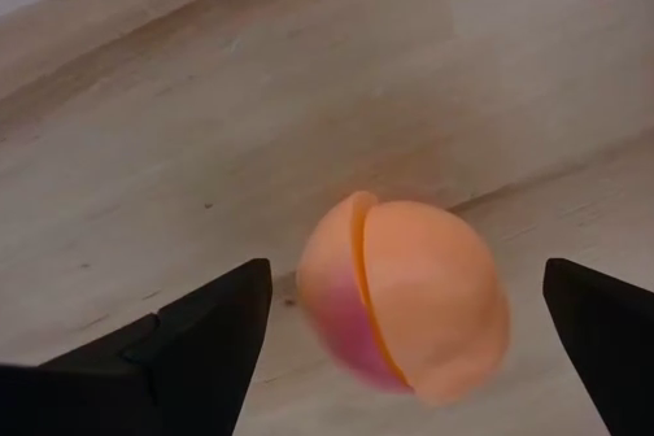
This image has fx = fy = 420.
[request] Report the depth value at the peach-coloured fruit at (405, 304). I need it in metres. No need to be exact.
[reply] 0.09
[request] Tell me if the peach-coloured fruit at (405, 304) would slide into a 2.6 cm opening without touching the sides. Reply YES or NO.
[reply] NO
